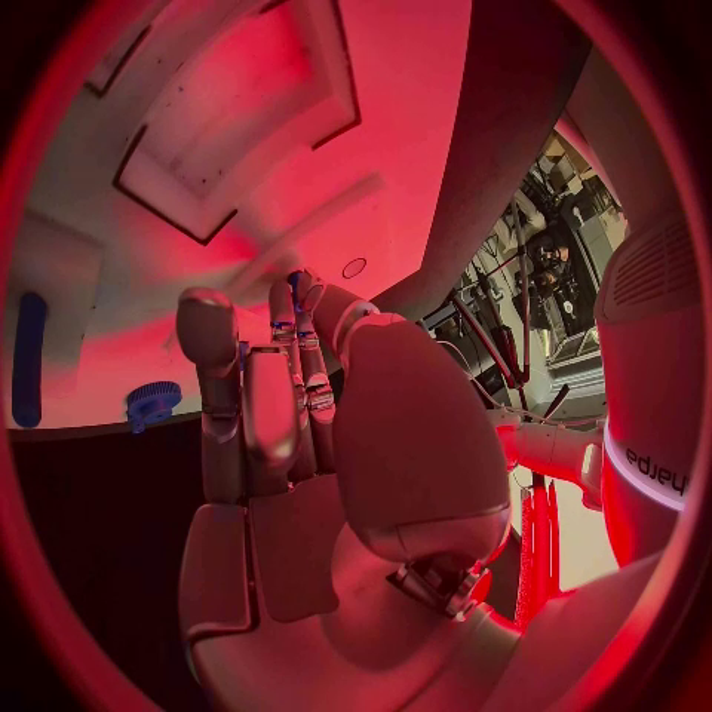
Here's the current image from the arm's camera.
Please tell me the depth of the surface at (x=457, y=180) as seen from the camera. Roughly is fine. 12 cm
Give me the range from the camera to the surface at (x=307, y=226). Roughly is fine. 10 cm
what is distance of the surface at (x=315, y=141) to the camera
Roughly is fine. 5 cm
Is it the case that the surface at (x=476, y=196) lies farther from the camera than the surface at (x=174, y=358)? Yes
